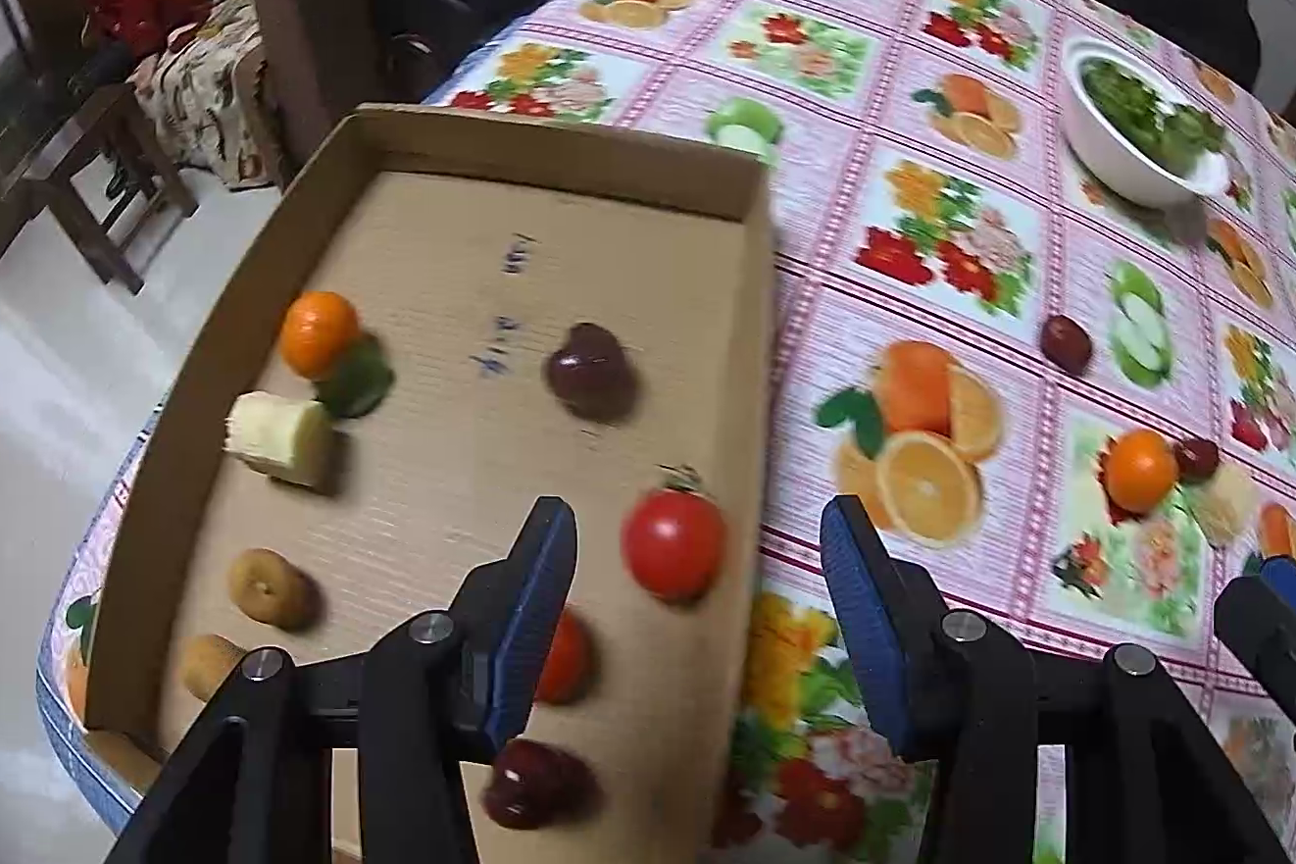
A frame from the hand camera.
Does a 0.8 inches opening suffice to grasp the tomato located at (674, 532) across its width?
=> no
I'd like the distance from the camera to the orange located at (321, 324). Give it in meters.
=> roughly 0.190 meters
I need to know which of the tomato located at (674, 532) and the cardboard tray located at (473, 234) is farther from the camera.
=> the cardboard tray
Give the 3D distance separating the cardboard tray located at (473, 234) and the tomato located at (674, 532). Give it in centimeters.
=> roughly 16.6 centimeters
